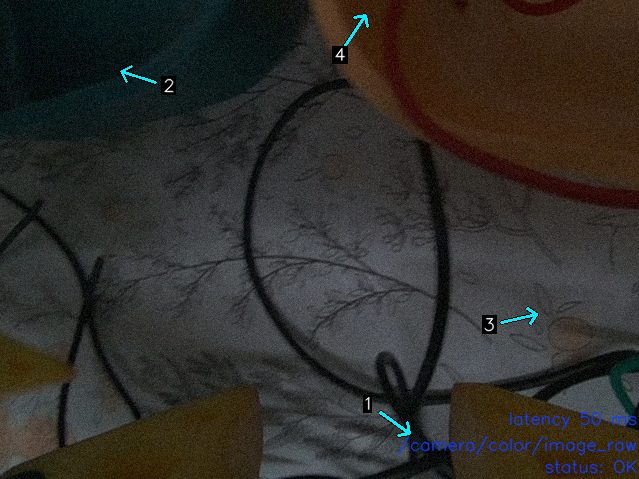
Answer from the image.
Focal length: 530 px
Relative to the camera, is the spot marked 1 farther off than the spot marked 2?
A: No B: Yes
A
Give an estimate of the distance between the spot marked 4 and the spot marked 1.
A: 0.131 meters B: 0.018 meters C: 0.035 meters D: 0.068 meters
A
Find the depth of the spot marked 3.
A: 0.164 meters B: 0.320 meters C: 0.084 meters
A
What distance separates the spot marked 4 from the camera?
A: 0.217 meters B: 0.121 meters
B
